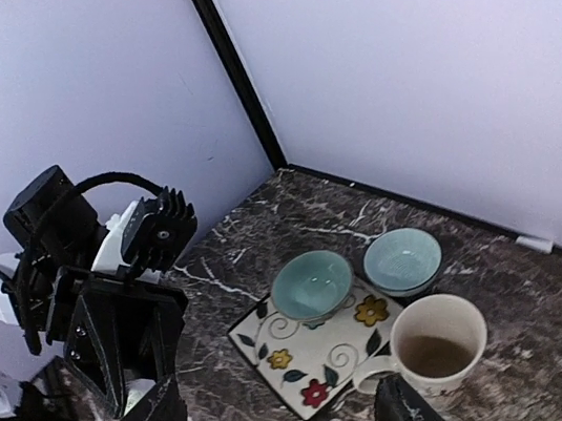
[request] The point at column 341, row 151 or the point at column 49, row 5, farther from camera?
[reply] point at column 341, row 151
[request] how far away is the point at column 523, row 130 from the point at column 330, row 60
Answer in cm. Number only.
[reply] 33.5
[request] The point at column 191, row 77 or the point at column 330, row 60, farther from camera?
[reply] point at column 191, row 77
